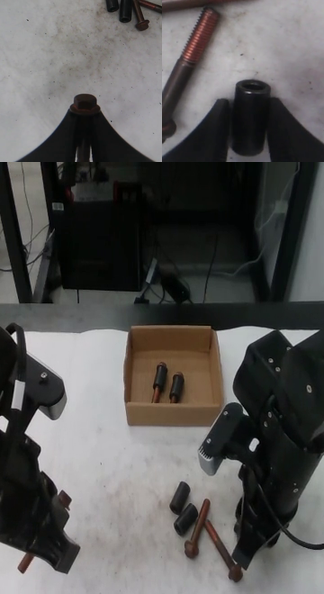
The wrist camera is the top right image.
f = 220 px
Tell me how wide the sleeve at (250, 117) is. Use cm. No need to be exact. Don't use digits. Answer: two centimetres
Compute the depth of the sleeve at (250, 117) in camera coordinates. Use cm. No need to be exact. Don't use digits. Answer: ten centimetres
what length is the sleeve at (250, 117)
Use cm. No need to be exact. Don't use digits. Answer: four centimetres
